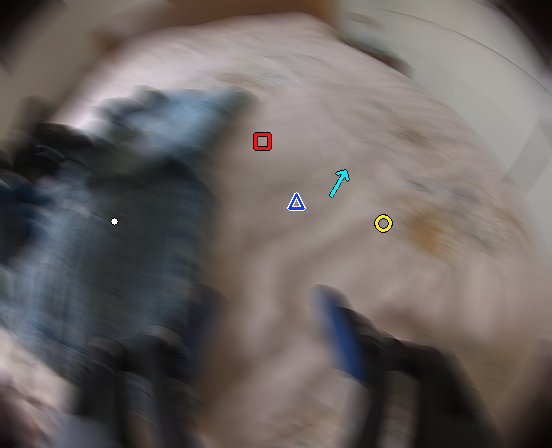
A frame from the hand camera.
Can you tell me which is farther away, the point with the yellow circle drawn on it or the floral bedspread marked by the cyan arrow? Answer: the floral bedspread marked by the cyan arrow
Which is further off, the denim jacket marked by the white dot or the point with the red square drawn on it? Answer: the point with the red square drawn on it
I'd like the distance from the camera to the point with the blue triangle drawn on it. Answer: approx. 19.4 centimetres
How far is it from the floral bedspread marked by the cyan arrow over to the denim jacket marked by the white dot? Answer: approx. 26.3 centimetres
